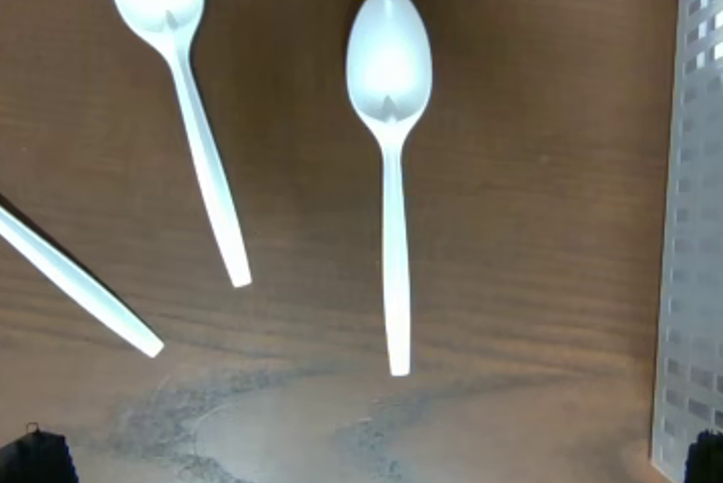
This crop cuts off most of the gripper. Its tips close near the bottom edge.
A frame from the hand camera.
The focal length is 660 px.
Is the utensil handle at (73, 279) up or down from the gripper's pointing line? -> Down.
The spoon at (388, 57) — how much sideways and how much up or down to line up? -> Right by 0.3 in and up by 0.7 in.
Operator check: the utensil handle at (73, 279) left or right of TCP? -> Left.
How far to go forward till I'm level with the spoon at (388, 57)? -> 8.6 in.
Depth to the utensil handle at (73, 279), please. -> 11.0 in.
